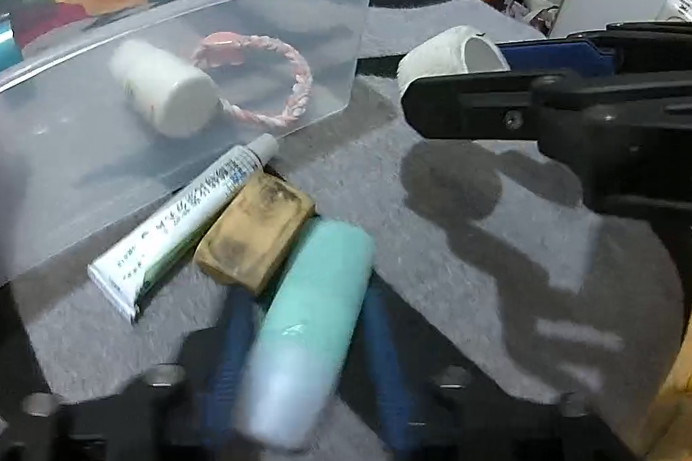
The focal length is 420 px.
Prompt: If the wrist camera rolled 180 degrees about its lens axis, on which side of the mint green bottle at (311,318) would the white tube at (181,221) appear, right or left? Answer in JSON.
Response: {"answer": "right"}

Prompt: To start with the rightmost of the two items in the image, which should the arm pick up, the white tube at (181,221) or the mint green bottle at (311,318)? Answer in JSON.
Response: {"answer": "the mint green bottle"}

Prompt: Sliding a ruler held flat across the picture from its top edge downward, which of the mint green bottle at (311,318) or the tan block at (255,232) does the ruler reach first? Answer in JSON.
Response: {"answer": "the tan block"}

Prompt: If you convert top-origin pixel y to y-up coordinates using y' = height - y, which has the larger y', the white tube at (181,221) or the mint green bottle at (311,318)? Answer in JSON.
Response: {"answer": "the white tube"}

